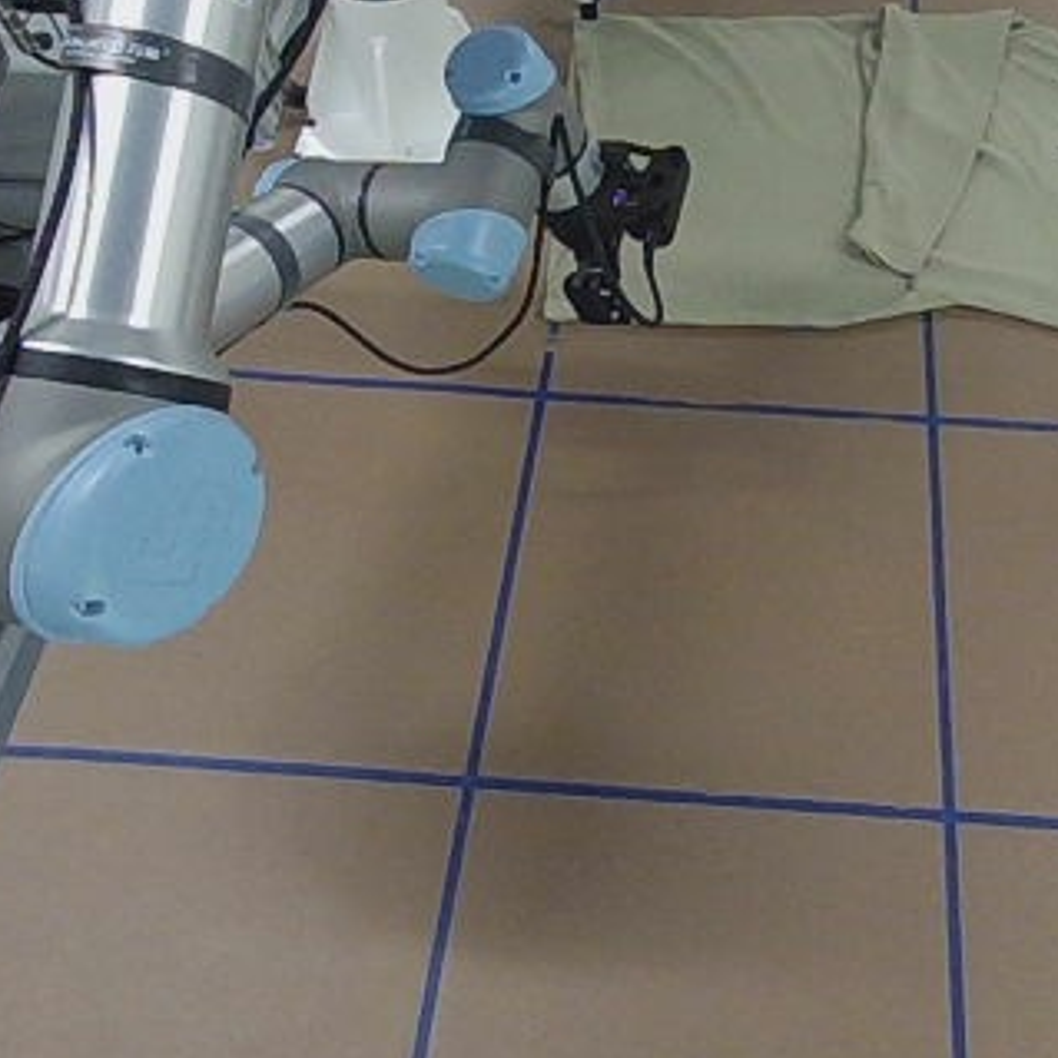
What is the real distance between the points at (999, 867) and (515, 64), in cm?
72.3
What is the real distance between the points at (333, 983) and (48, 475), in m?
0.562
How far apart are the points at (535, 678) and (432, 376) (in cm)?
36.3
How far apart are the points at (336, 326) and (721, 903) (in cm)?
70.9
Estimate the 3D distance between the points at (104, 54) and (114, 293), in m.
0.112
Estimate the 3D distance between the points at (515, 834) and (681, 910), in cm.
14.9
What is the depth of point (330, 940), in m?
0.953
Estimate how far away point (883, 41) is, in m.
1.545
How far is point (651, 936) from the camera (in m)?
0.953
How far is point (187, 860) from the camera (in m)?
0.985
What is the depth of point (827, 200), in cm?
141.3
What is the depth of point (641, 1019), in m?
0.918
